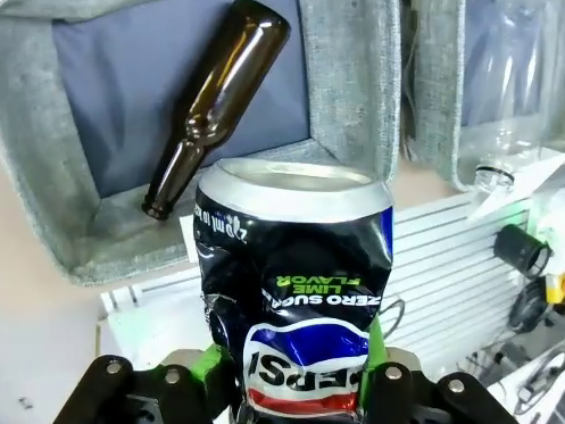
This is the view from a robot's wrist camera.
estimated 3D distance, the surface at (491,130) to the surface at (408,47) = 18 centimetres
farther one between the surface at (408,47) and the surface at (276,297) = the surface at (408,47)
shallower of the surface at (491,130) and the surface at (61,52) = the surface at (61,52)
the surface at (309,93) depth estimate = 38 centimetres
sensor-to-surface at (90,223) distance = 34 centimetres
